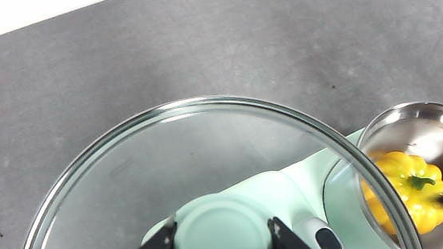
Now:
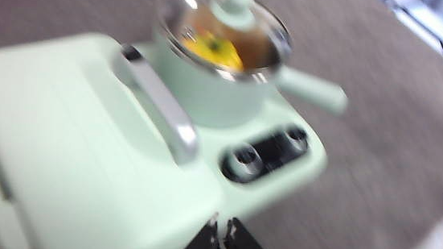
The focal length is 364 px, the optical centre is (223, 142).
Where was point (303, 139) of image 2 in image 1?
out of view
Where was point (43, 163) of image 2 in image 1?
out of view
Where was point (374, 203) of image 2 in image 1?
out of view
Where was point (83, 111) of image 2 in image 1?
out of view
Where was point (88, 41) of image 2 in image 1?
[258, 180]
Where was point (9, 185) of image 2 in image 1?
out of view
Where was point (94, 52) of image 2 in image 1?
[267, 199]
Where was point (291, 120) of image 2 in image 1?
out of view
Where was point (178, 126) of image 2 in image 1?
out of view
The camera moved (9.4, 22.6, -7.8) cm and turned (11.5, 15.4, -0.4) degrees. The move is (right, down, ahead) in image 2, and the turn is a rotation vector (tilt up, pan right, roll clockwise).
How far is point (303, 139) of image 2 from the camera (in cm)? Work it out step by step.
In image 1: out of view, so can't triangulate
Depth ≈ 44.6 cm
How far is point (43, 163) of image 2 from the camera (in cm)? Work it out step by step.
In image 1: out of view, so can't triangulate
Depth ≈ 31.5 cm
